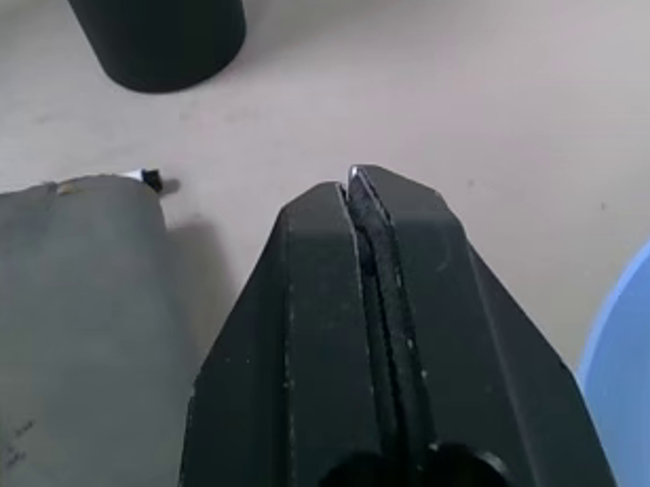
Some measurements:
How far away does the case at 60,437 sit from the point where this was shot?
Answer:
It's 7.3 inches away.
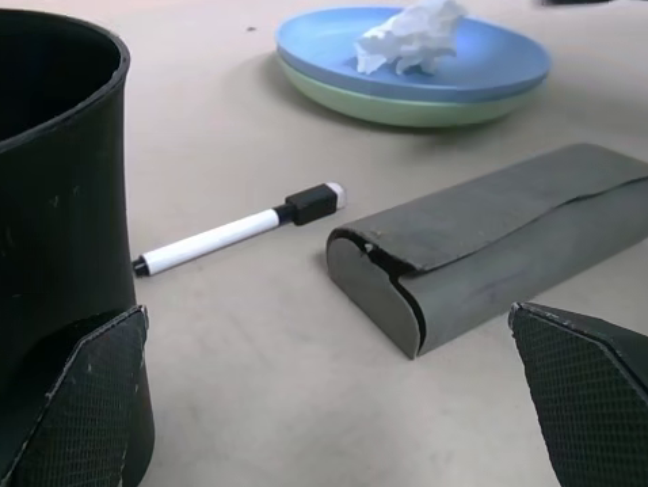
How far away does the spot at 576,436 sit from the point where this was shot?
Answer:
It's 3.2 inches away.
